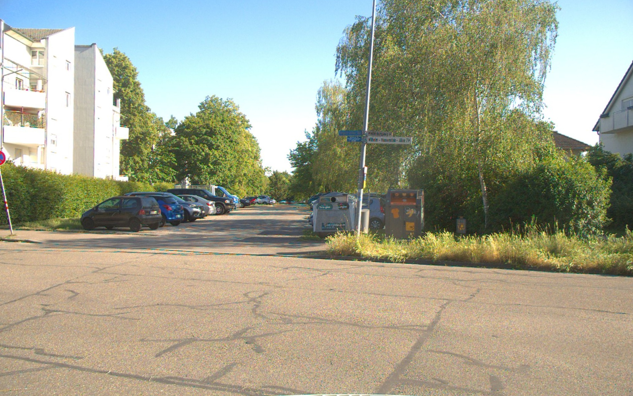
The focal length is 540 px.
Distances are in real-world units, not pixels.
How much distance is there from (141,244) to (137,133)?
196 ft

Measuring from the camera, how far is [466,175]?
20.8 metres

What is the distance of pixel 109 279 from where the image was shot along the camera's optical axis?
10327mm

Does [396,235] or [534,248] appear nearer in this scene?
[534,248]

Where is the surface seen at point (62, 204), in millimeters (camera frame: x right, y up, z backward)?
(-14390, -339, -30825)

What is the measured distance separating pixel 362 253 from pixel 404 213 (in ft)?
11.7

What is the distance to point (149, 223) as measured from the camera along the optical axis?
23896 millimetres

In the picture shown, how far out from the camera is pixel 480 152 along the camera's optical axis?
741 inches

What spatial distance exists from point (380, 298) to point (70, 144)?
48120mm

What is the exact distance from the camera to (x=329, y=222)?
19.1 meters

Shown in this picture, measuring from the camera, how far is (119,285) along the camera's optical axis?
381 inches

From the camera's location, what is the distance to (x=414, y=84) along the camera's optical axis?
893 inches

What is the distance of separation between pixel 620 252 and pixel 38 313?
41.5ft

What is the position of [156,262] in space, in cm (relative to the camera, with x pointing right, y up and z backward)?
(-405, -155, -1380)

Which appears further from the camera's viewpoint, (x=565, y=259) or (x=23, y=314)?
(x=565, y=259)

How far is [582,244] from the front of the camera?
14.2m

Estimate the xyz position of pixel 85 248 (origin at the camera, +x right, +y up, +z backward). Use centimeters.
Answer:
(-757, -158, -1785)

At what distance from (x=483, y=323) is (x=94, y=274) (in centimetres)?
800

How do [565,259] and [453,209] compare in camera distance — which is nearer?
[565,259]

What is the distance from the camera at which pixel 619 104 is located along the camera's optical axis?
130ft

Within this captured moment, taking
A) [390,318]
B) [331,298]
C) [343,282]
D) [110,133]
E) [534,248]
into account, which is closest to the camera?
[390,318]

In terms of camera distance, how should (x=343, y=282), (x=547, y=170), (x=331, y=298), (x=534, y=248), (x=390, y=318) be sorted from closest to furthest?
1. (x=390, y=318)
2. (x=331, y=298)
3. (x=343, y=282)
4. (x=534, y=248)
5. (x=547, y=170)

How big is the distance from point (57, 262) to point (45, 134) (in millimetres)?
33859
